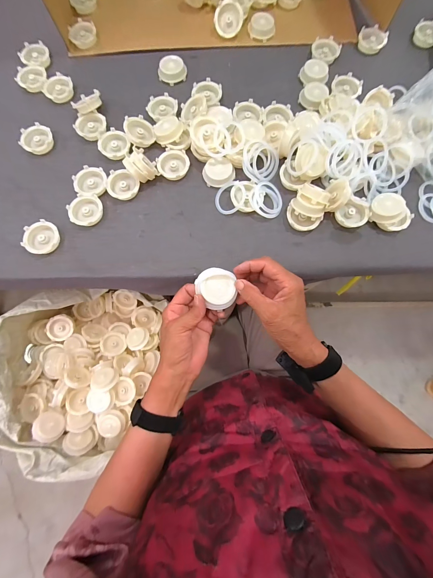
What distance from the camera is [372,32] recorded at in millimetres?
536

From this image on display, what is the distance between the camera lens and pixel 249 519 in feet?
0.623

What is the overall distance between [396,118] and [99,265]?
0.585 metres

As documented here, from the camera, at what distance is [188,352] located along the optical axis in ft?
1.086

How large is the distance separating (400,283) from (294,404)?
104.9 cm

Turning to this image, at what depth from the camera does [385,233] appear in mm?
443

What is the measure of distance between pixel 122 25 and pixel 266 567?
35.10 inches

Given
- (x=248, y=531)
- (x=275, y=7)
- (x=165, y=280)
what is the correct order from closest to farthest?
(x=248, y=531)
(x=165, y=280)
(x=275, y=7)

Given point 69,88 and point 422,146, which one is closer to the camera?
point 422,146

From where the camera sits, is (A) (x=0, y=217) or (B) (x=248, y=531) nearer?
(B) (x=248, y=531)

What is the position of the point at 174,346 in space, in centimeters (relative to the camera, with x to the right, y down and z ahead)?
(-5.3, 7.2, 31.6)

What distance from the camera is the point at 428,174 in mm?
460

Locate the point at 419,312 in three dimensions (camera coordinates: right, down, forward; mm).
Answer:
(855, 99, 1060)

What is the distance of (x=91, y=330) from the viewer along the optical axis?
622 mm

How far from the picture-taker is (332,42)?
1.717 ft

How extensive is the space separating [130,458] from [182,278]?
0.853ft

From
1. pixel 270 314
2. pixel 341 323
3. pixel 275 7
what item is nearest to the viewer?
pixel 270 314

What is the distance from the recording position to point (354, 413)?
0.313 metres

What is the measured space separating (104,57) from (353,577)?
0.855 meters

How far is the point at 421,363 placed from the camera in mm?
1082

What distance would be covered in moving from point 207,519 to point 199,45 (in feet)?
2.628

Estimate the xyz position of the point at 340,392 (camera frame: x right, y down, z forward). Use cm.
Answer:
(15.7, 13.1, 31.8)

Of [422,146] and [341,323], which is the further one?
[341,323]
